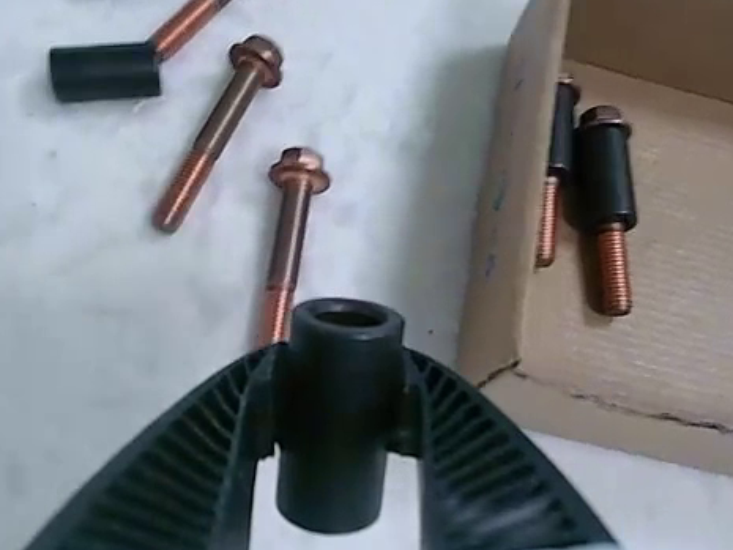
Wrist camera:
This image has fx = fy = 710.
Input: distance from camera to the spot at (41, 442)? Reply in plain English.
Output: 197 millimeters, roughly.
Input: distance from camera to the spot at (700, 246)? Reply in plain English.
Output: 251 millimeters, roughly.
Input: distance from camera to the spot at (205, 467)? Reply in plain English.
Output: 98 millimeters, roughly.
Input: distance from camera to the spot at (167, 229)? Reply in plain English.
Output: 223 millimeters, roughly.
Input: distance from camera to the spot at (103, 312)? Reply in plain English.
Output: 214 millimeters, roughly.
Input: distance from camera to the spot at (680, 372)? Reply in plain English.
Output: 230 millimeters, roughly.
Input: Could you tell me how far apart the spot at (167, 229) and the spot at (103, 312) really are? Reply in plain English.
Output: Roughly 32 millimeters.
